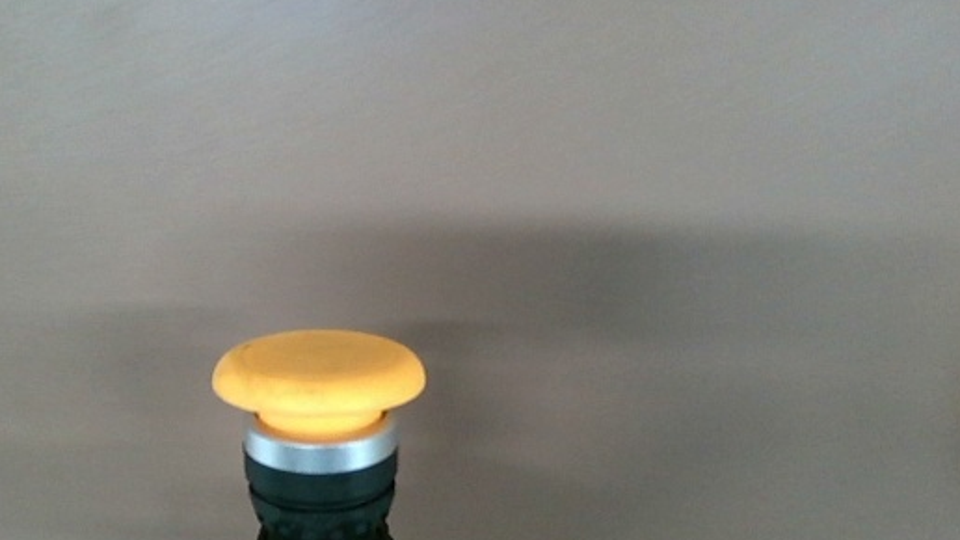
Grasp planning: width of the yellow-capped button at (317, 382) in centimeters? Round it. Spell it out. Four centimetres.
